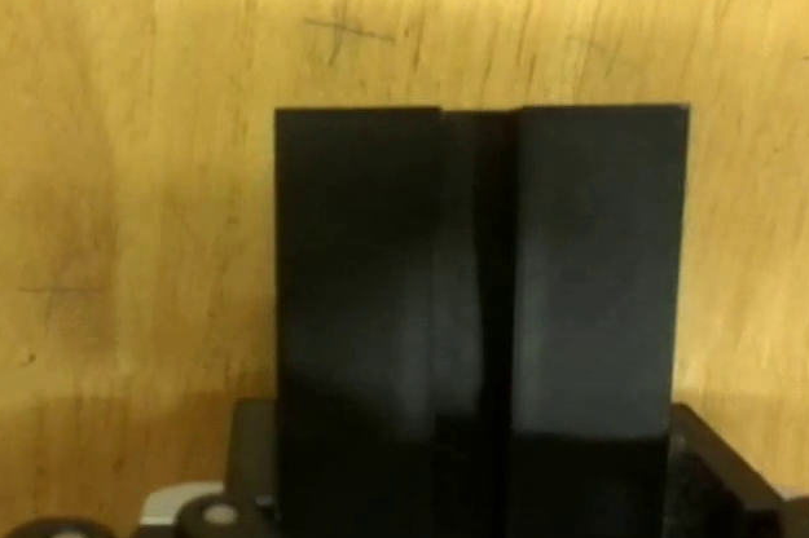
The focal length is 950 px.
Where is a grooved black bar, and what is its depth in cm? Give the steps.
Position in the image: (603, 153)
Endpoints: (512, 375), (669, 383)
Size in pixels = √((669 − 512)² + (383 − 375)²) = 157 px
Physical size ≈ 2.5 cm
Distance from the camera = focal length × physical size / size in pixels = 950 × 2.5 / 157 = 15.1 cm
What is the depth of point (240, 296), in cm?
18.2
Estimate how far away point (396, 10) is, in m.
0.183
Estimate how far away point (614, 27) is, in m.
0.186
